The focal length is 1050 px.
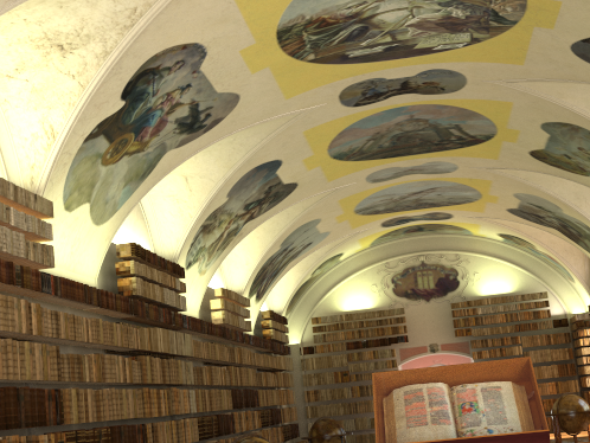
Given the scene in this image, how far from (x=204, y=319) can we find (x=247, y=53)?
1162 centimetres

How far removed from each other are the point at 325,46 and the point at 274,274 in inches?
637

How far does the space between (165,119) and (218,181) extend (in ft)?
16.3

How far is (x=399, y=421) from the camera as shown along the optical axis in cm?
799

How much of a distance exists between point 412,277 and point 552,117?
18.2 metres

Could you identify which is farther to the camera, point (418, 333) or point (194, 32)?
point (418, 333)

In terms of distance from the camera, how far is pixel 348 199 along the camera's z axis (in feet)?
97.3

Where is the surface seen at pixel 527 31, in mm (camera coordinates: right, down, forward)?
(3697, -3029, 16802)

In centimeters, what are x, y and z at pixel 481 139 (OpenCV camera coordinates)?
(428, -190, 2429)

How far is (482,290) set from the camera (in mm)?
38697

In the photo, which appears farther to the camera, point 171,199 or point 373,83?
point 171,199

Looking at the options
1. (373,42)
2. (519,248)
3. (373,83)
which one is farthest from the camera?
(519,248)

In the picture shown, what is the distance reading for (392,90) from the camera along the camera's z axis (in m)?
20.2

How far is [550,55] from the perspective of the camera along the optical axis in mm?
17718

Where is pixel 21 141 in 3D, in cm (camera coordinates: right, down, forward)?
(-377, -110, 1432)

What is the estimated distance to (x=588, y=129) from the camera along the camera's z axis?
21.3m

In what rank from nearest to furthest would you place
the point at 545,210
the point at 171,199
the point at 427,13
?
the point at 427,13, the point at 171,199, the point at 545,210

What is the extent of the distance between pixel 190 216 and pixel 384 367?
1771 centimetres

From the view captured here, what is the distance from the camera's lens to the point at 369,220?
3404 cm

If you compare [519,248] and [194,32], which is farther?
[519,248]

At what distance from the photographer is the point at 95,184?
16.1 metres

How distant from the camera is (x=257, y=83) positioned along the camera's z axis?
57.5 ft

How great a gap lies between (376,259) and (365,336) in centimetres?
302
